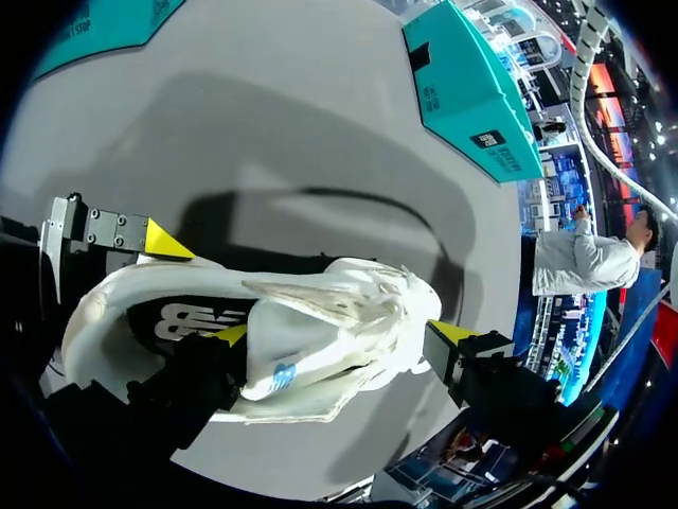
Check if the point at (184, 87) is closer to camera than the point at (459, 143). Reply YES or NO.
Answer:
YES
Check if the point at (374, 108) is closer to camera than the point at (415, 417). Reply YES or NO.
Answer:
YES
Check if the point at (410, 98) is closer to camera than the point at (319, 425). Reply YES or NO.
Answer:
NO
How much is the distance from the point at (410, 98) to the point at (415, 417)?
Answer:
Roughly 20.8 inches.
